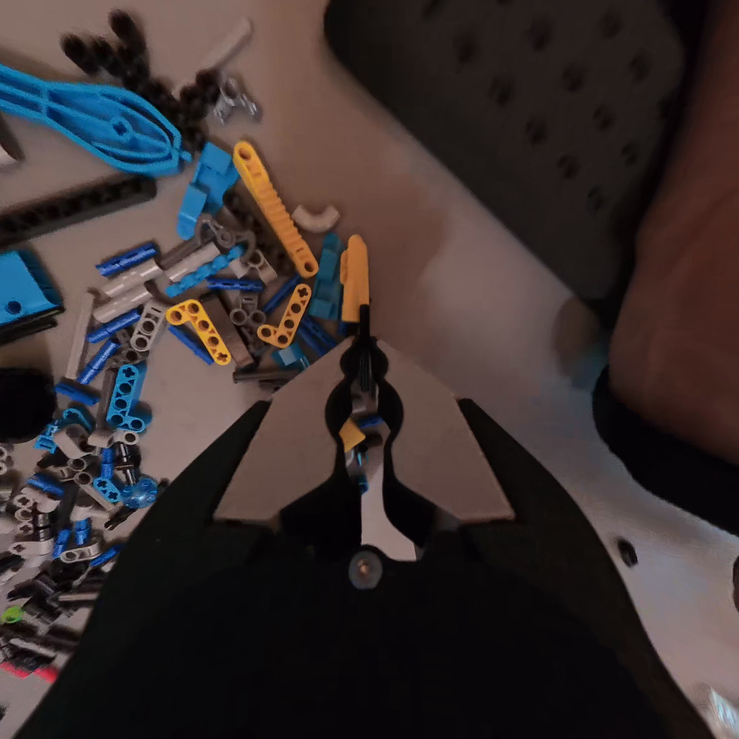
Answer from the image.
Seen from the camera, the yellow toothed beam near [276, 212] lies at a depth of 0.130 metres.
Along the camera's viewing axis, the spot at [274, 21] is 0.119 metres out.
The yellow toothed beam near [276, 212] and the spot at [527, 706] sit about 0.153 metres from each other.
